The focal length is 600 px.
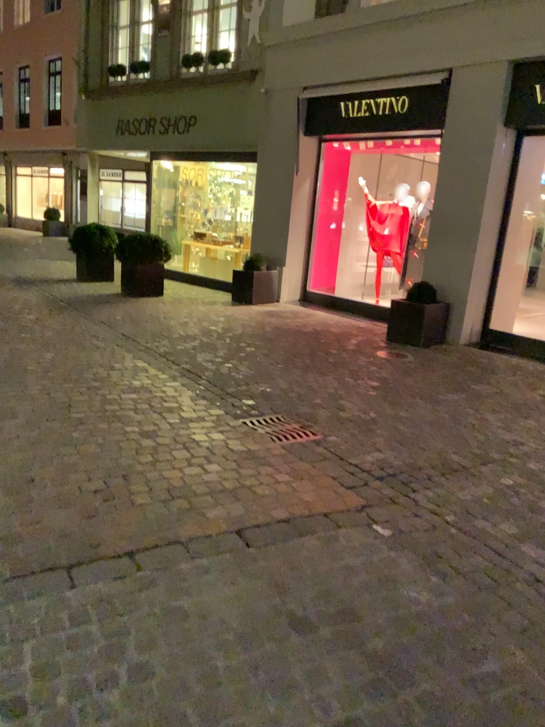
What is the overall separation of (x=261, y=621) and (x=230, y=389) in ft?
9.57

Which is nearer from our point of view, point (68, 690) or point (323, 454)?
point (68, 690)

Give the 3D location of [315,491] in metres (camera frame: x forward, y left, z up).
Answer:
(3.11, -0.23, -0.70)

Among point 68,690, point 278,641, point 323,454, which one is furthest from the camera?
point 323,454

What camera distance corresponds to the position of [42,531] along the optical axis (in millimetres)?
2449

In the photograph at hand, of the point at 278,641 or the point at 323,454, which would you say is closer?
the point at 278,641

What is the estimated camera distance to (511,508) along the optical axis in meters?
3.13

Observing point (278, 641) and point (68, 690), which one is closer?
point (68, 690)

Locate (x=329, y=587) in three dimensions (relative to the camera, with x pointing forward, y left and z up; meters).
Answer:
(2.25, -0.22, -0.87)

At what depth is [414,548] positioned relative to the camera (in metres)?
2.62

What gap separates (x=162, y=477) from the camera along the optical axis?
3.07 meters

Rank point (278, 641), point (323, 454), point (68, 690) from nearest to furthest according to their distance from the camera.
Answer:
point (68, 690)
point (278, 641)
point (323, 454)

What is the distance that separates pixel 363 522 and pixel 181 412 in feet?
5.78

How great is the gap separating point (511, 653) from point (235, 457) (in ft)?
5.99

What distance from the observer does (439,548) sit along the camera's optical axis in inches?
104

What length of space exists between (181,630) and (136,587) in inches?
11.3

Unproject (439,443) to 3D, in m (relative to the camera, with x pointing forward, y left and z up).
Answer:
(4.01, -1.13, -0.58)

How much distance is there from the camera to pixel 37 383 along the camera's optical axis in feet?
14.2

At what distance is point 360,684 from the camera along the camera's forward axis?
1.76m

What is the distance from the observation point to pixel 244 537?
2.57 m

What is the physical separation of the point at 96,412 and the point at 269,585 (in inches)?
82.2

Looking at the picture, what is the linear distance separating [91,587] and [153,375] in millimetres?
2953

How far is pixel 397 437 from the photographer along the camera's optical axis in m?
4.06
